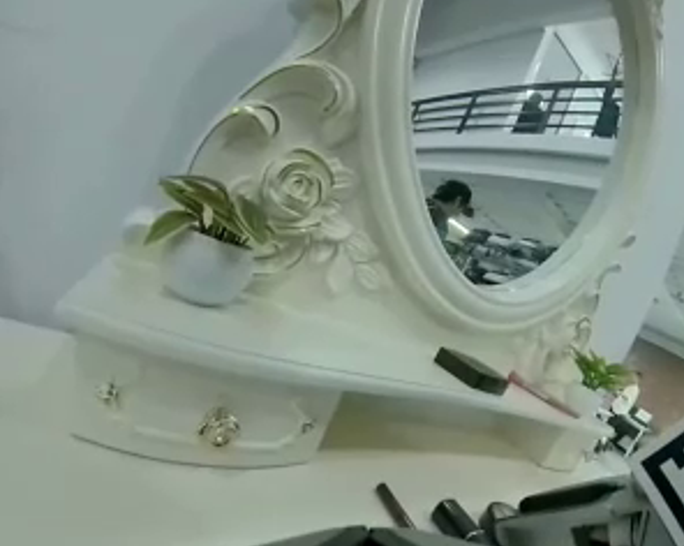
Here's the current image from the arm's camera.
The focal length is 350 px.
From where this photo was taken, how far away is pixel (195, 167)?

I'd say 26.2 cm.

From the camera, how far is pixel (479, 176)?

About 416.1 cm from the camera.

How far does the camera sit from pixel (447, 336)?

Approximately 41.5 cm.

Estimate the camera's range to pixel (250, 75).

It's 33.4 cm away.

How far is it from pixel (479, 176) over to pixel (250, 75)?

They're about 432.8 cm apart.

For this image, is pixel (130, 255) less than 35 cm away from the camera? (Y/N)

Y

